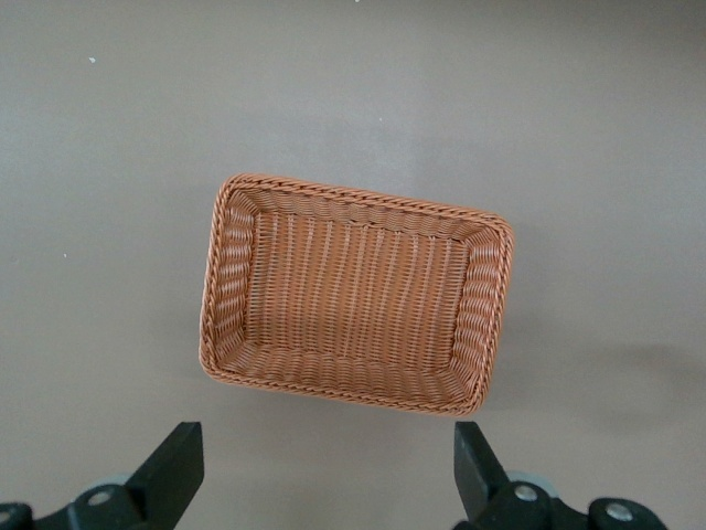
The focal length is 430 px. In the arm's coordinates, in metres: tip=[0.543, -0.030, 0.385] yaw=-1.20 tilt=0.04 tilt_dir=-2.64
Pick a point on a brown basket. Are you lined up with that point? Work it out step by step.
Brown basket: pixel (349, 295)
Spot straight below the gripper: (347, 278)
Gap right in the image ≈ 0.002 m
Gap up in the image ≈ -0.021 m
Image right, in the arm's axes = (cos(yaw), sin(yaw)) = (cos(-1.20), sin(-1.20)) = (0.362, -0.932)
Image up, in the arm's axes = (-sin(yaw), cos(yaw)) = (0.932, 0.362)
Move = gap right × image right + gap up × image up = 0.002 × (0.362, -0.932) + (-0.021) × (0.932, 0.362) = (-0.019, -0.009) m
Goal = tip + move = (0.543, -0.030) + (-0.019, -0.009) = (0.524, -0.039) m
Distance to move = √((-0.019)² + (-0.009)²) = 0.021 m
Lined up (within 0.02 m)? 0.021 ≥ 0.02, so no
